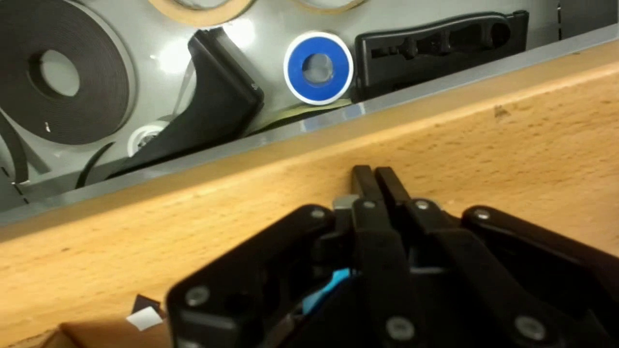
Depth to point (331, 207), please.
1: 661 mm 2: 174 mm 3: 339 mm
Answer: 2
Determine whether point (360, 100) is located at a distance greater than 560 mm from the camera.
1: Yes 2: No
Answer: 2
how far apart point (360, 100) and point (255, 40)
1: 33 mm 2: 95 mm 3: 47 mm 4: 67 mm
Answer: 2
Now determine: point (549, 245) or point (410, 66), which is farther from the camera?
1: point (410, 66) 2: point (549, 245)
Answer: 1
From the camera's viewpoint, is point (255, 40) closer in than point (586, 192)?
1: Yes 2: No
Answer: 2
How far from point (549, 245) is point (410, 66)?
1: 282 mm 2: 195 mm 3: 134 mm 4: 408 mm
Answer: 2
